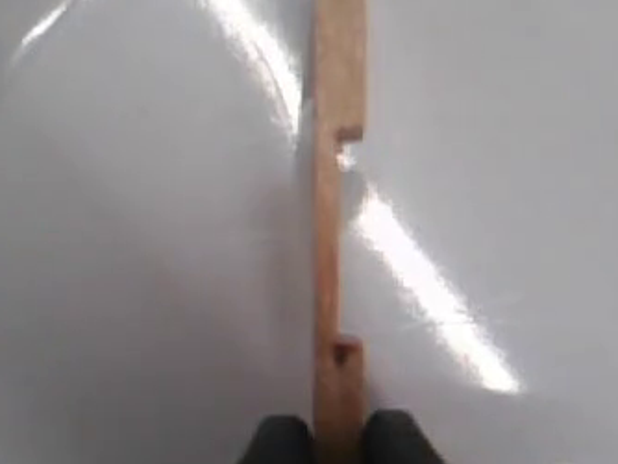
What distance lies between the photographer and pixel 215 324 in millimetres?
139

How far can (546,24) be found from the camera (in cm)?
14.3

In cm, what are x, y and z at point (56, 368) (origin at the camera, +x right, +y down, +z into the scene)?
(-3.8, 2.1, 13.7)

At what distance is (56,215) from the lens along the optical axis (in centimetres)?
13.7

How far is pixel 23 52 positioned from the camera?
137mm

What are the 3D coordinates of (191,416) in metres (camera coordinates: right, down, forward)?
(-0.018, 0.028, 0.139)

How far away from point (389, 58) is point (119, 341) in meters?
0.060

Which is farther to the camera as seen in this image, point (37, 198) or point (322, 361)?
point (37, 198)

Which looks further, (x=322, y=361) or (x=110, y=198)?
(x=110, y=198)

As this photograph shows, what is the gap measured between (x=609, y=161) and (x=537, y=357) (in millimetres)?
33

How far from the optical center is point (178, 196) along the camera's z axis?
0.138 meters

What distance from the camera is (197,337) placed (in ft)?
0.455

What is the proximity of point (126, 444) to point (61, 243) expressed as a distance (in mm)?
32

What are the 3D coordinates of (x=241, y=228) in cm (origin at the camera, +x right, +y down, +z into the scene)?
(-1.0, -0.1, 13.9)

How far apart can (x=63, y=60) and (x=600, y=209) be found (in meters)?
0.085

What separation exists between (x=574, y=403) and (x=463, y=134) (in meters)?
0.046

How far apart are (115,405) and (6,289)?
0.024 m

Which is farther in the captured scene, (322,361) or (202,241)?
(202,241)

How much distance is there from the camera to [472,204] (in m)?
0.142

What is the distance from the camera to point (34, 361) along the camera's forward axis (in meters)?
0.137

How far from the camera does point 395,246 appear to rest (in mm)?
141
